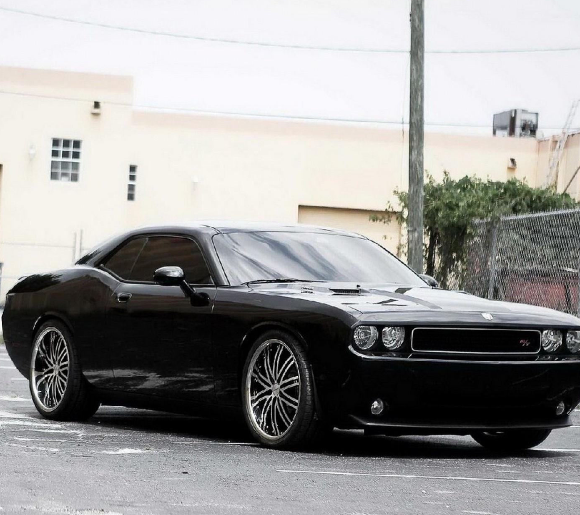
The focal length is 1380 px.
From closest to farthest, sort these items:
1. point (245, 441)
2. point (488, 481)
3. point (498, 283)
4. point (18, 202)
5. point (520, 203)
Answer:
point (488, 481) < point (245, 441) < point (498, 283) < point (520, 203) < point (18, 202)

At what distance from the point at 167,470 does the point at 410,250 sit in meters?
12.0

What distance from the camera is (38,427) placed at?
29.1ft

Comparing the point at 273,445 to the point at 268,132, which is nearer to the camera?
the point at 273,445

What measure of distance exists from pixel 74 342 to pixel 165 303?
104 centimetres

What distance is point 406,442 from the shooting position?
882 centimetres

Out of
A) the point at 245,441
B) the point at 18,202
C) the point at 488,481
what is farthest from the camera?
the point at 18,202

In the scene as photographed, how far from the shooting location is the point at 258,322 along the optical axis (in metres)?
7.94

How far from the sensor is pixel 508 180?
1085 inches

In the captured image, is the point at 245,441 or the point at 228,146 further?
the point at 228,146

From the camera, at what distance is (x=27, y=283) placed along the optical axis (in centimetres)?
1004

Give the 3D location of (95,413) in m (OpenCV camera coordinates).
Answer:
(-1.44, 1.16, 10.20)

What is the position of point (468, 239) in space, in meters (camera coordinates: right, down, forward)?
(2.60, -0.26, 20.09)

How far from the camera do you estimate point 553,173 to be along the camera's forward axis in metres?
45.5

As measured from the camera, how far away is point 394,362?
7460 mm

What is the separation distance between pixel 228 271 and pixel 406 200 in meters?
15.3

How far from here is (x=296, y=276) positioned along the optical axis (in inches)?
337

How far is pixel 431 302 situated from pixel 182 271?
1.65 meters

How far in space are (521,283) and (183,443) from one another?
9.44m

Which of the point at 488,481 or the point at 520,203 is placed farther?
the point at 520,203

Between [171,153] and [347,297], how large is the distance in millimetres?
35605

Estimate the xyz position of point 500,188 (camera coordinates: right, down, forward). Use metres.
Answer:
(4.09, -1.34, 26.75)

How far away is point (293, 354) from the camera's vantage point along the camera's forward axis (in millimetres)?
7681
